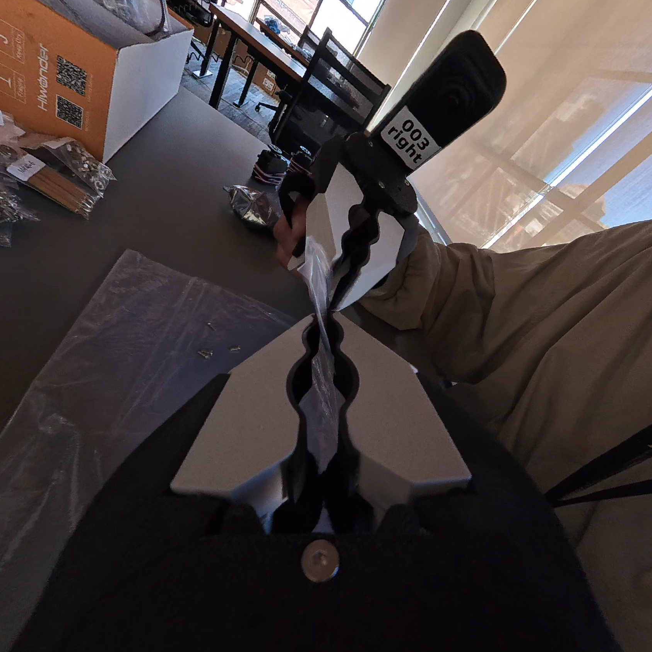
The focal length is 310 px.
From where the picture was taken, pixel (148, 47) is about 29 centimeters away.
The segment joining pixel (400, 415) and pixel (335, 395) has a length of 18 centimeters.
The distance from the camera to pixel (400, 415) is 8 centimeters.
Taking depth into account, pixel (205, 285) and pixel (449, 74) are 21 centimeters apart.
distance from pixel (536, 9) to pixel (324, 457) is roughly 469 centimeters
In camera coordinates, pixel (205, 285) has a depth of 25 centimeters.
